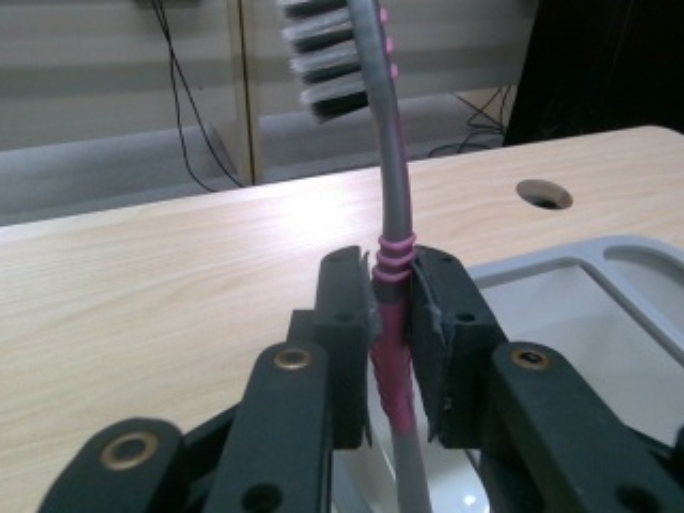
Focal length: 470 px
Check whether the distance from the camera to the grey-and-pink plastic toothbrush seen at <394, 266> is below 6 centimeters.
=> No.
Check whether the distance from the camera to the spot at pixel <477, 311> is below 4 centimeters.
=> No.
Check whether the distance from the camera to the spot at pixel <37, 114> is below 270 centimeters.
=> Yes.
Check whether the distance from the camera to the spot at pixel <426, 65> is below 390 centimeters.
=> Yes.
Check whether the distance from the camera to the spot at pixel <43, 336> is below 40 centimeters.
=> Yes.
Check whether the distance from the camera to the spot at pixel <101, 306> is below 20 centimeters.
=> No.
